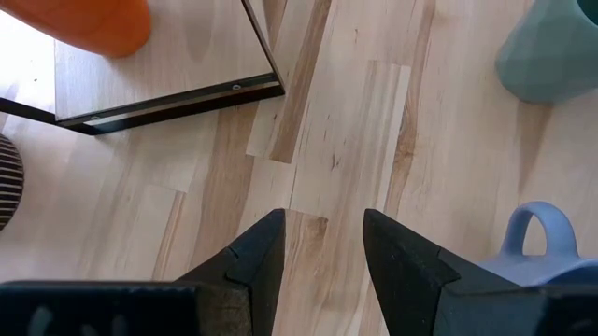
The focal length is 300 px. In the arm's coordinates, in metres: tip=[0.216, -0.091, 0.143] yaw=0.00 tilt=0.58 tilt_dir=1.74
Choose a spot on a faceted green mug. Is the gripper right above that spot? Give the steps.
Faceted green mug: pixel (547, 61)
Spot straight below the gripper: (333, 232)
Error right in the image ≈ 0.151 m
Error up in the image ≈ 0.114 m
Image right, in the arm's axes = (cos(yaw), sin(yaw)) = (cos(0.00), sin(0.00)) = (1.000, 0.000)
Image up, in the arm's axes = (-sin(yaw), cos(yaw)) = (0.000, 1.000)
Move = error right × image right + error up × image up = 0.151 × (1.000, 0.000) + 0.114 × (0.000, 1.000) = (0.151, 0.114) m
New position = tip + move = (0.216, -0.091) + (0.151, 0.114) = (0.367, 0.023) m
Length of the move = √(0.151² + 0.114²) = 0.189 m
Lined up (within 0.02 m)? 0.189 ≥ 0.02, so no
